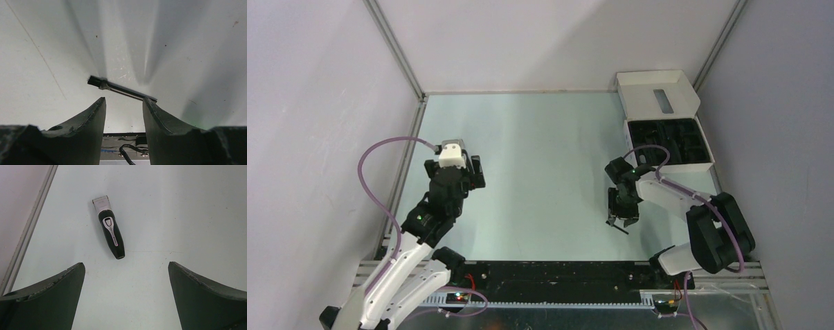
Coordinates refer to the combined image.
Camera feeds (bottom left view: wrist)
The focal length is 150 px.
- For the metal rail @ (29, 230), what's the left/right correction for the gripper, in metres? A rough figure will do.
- Left by 0.28 m.
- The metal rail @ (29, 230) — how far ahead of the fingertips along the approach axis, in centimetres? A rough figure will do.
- 23 cm.
